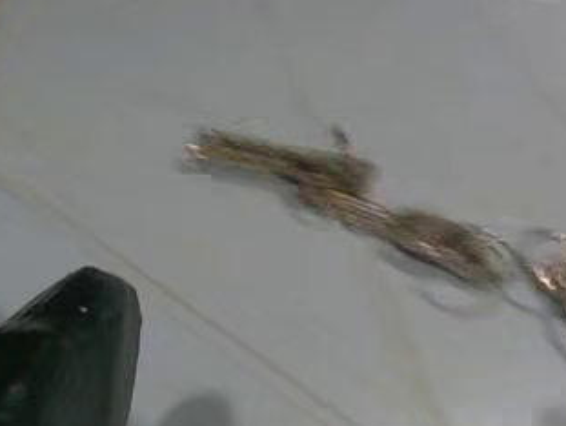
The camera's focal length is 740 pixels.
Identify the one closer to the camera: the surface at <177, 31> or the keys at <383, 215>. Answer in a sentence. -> Pretty sure it's the keys at <383, 215>.
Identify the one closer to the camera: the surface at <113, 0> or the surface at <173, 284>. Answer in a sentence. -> Pretty sure it's the surface at <173, 284>.
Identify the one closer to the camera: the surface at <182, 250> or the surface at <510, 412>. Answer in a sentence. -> Pretty sure it's the surface at <510, 412>.
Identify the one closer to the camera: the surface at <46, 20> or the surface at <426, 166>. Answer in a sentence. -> Pretty sure it's the surface at <426, 166>.
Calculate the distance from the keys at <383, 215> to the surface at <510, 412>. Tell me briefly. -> Looks like 0.075 m.
